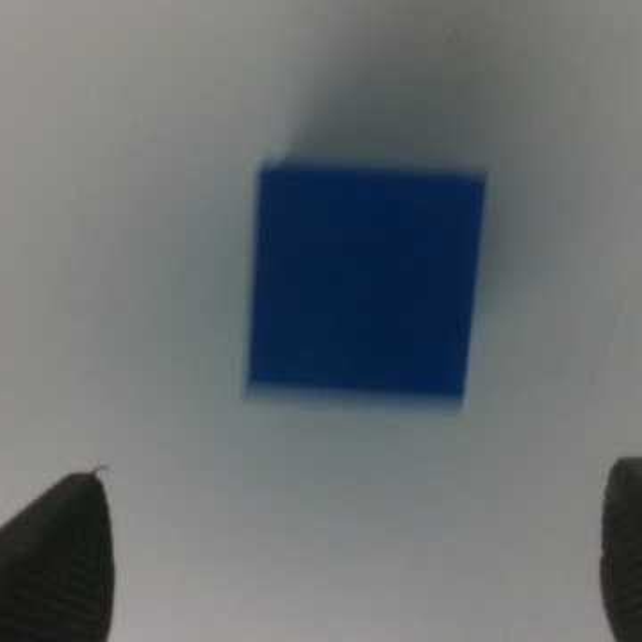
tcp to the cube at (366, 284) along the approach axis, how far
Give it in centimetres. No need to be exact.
It's 6 centimetres.
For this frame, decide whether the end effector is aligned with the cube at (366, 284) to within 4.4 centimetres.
yes
